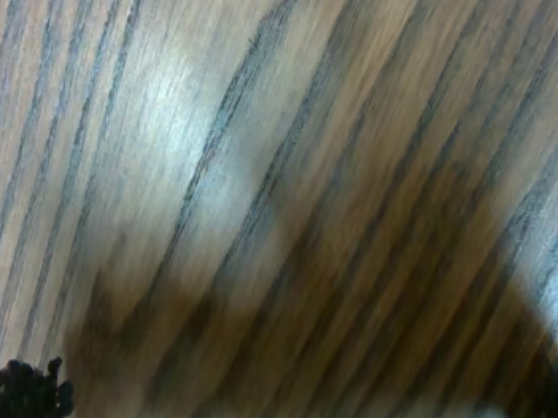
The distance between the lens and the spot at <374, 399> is 103 millimeters.
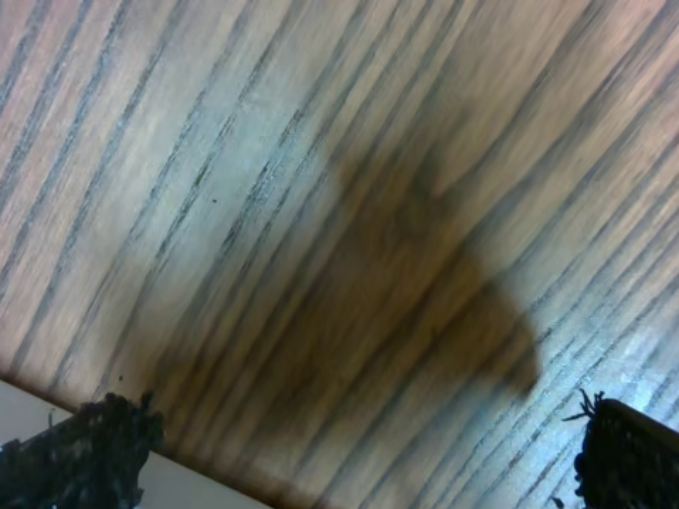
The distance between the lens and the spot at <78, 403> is 116 millimeters.
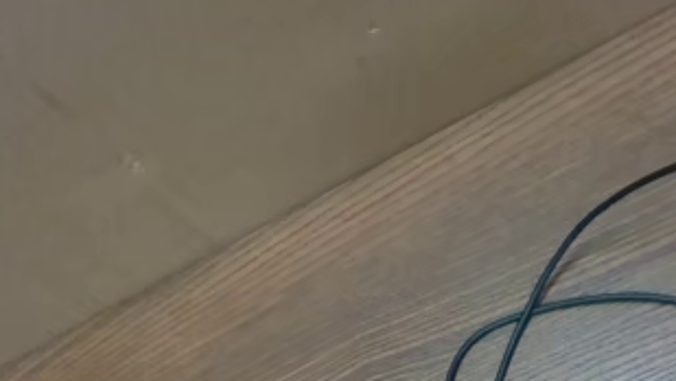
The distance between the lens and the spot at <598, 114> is 502 millimeters.
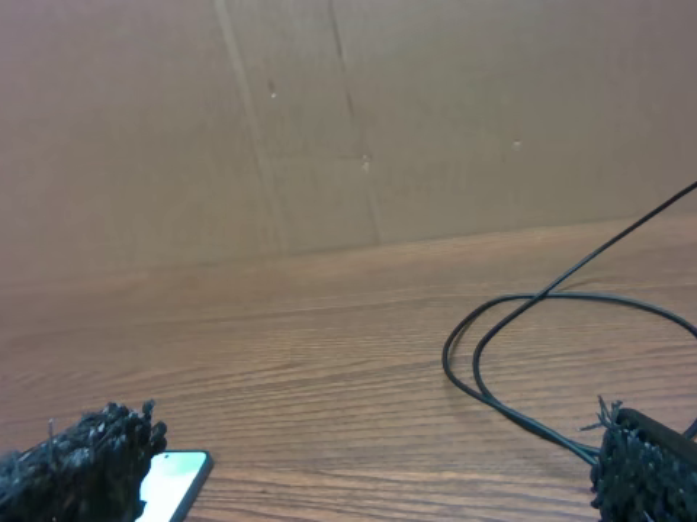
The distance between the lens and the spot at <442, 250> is 597 millimeters.
